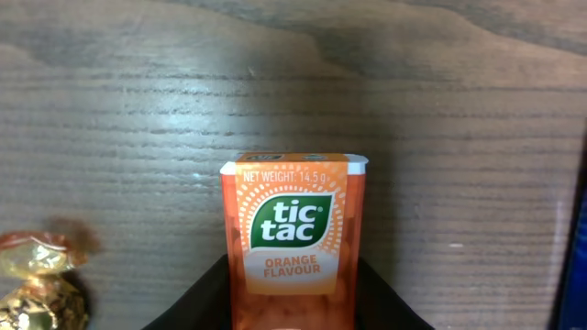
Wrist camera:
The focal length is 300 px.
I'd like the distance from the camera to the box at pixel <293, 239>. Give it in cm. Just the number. 7.3
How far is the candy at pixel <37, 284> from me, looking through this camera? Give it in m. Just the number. 0.085
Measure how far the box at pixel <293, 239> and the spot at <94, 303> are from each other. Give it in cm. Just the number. 7.2
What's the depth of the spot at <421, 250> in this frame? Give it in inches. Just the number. 3.8
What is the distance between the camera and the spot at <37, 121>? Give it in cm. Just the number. 8.4
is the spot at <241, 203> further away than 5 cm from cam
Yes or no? yes
